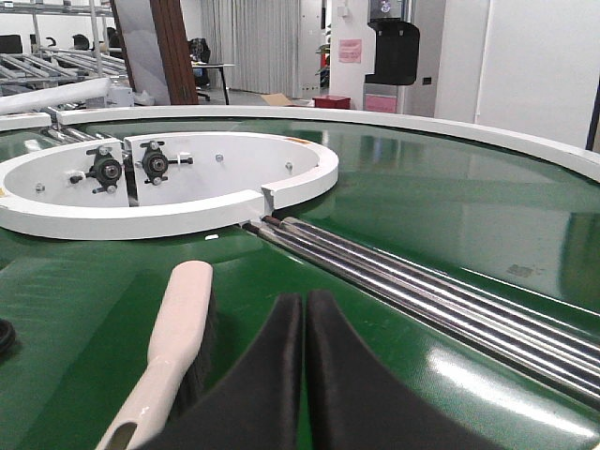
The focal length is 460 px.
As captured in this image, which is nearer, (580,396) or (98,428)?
(98,428)

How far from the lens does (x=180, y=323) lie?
1.133 feet

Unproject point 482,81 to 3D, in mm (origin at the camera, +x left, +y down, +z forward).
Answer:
(-1347, -954, 3462)

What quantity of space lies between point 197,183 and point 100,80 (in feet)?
3.368

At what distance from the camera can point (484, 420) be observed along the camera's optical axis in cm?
32.9

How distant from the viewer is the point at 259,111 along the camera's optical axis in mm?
1711

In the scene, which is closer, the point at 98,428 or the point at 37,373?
the point at 98,428

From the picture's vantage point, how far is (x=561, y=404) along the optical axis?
34.4cm

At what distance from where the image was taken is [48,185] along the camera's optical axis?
0.919 metres

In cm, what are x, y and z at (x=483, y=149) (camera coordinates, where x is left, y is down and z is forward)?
(-46.3, -15.3, 118.3)

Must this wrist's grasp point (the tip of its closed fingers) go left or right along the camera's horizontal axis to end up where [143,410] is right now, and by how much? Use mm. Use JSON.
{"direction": "left", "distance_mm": 79}

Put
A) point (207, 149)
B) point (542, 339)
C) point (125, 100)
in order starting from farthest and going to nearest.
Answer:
point (125, 100), point (207, 149), point (542, 339)

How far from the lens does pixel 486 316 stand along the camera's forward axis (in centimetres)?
45.5

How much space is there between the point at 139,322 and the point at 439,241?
400mm

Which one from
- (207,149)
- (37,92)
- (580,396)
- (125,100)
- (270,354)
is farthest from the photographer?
(125,100)

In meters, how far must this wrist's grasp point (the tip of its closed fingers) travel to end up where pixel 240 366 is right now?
0.040

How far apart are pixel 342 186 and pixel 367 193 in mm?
66

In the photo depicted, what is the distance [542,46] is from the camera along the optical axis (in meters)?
3.153

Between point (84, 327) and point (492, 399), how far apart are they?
1.176ft

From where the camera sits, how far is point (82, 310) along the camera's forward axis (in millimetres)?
465

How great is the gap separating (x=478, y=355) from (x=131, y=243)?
439 millimetres

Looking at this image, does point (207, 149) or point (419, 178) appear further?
point (207, 149)

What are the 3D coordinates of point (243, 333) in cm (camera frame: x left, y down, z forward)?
(5.3, 11.5, 43.0)

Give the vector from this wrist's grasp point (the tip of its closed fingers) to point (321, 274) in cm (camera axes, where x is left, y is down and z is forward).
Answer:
(-2.4, 4.5, 41.8)

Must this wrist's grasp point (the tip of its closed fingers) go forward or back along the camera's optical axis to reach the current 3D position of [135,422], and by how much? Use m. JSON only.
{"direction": "forward", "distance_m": 0.104}

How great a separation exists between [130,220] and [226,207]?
12.7 cm

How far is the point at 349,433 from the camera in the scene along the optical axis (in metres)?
0.061
